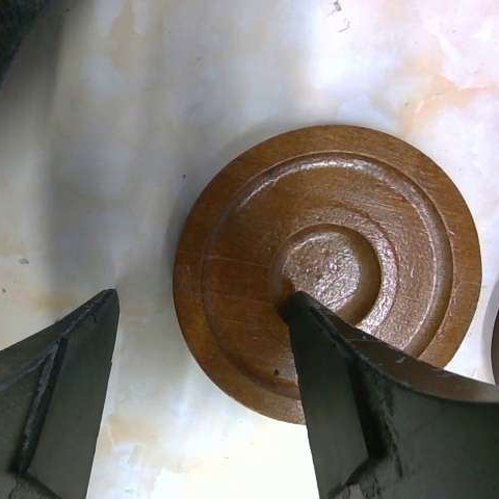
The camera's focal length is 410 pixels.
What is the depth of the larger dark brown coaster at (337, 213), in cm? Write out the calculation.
Actual size ≈ 11.0 cm
Edge pixels: (180, 323), (467, 208)
Apparent size = √((467 - 180)² + (323 - 208)²) = 309 px
Distance = focal length · actual size / apparent size = 410 · 11.0 / 309 = 14.6 cm
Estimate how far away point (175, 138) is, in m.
0.145
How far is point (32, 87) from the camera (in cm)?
14.2
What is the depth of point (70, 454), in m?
0.098
